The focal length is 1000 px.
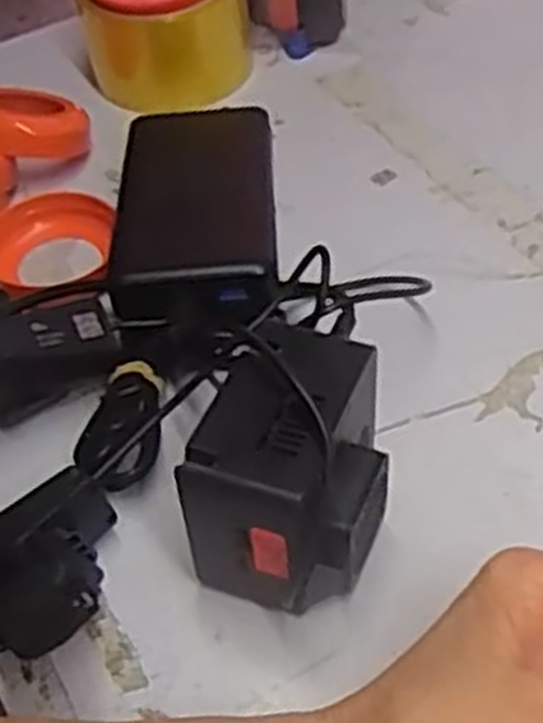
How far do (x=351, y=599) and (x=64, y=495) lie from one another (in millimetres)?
111

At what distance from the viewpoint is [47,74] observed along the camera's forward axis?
24.22 inches

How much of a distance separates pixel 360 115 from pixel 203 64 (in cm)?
9.9

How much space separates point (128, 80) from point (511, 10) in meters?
0.238

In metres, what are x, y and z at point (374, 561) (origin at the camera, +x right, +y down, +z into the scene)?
(0.039, 0.076, 0.372)

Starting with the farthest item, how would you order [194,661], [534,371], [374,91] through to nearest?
1. [374,91]
2. [534,371]
3. [194,661]

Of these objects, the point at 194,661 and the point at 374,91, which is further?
the point at 374,91

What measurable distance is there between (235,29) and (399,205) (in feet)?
0.506

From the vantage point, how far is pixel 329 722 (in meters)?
0.265

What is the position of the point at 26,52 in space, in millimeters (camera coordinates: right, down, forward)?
(-150, -186, 638)

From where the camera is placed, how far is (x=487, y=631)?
26.2 centimetres

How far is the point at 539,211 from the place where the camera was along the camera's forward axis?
1.649 ft

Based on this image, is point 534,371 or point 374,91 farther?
point 374,91

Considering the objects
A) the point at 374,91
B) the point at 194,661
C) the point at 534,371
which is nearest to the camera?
the point at 194,661

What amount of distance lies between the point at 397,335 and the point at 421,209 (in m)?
0.091

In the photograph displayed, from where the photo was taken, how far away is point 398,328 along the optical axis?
0.445 metres

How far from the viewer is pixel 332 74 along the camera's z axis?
1.958ft

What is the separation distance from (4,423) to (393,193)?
0.229 meters

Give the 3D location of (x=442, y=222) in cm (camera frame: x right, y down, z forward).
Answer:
(8.4, -6.6, 49.6)

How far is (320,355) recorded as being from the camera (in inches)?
13.79

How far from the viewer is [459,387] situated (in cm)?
42.6

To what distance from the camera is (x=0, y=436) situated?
0.433m
